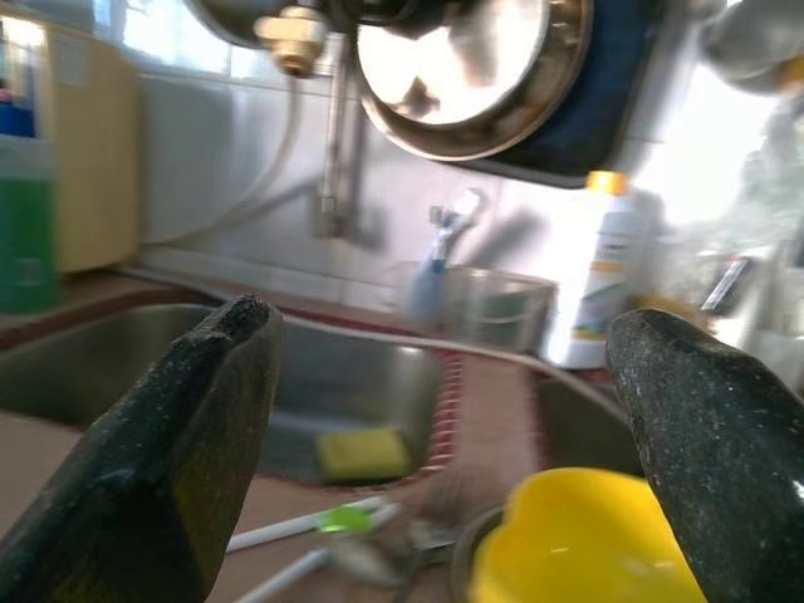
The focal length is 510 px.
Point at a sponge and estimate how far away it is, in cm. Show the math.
Location: (364, 455)
Endpoints: (319, 458), (408, 451)
Span in pixels = sqrt((408 - 319)^2 + (458 - 451)^2) = 89 px
Physical span ≈ 10.5 cm
Distance = focal length * physical span / span in pixels = 510 * 10.5 / 89 = 60.2 cm
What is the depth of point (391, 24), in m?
0.568
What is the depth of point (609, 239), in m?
0.553
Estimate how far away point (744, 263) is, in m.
0.539
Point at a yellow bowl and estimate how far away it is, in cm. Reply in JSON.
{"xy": [584, 534], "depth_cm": 24.0}
